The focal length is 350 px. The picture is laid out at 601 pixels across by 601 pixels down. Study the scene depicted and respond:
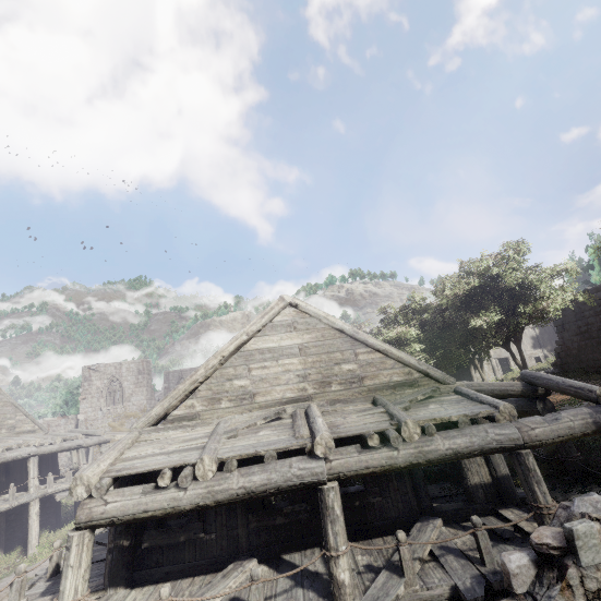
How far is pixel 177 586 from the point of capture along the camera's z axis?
7776 millimetres

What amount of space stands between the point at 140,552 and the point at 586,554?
859cm

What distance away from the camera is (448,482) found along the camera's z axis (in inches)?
434

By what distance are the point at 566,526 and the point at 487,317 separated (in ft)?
50.9

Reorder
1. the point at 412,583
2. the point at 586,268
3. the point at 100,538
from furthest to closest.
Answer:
1. the point at 586,268
2. the point at 100,538
3. the point at 412,583

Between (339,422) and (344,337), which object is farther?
(344,337)

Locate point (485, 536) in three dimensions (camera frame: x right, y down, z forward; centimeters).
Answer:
(352, 447, 665)

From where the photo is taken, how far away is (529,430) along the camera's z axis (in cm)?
722

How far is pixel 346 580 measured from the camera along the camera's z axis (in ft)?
20.5

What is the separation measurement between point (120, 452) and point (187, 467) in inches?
76.9

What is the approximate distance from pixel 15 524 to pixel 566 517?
88.3 ft

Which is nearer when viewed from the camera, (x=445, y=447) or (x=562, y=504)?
(x=562, y=504)

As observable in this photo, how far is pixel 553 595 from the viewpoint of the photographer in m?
4.56

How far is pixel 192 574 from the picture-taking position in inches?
320

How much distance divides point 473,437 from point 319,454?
10.6 ft

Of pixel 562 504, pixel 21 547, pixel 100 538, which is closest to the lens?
pixel 562 504

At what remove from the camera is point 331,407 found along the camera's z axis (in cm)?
940

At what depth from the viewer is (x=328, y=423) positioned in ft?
26.6

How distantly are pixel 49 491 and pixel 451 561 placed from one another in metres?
21.1

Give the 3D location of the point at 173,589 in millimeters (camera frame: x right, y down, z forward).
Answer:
(-2585, 5982, 7675)

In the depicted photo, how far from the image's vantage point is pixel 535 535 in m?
5.03

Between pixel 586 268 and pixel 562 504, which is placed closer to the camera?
pixel 562 504

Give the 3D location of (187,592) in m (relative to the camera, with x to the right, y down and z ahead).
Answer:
(-2.25, 5.89, 7.46)
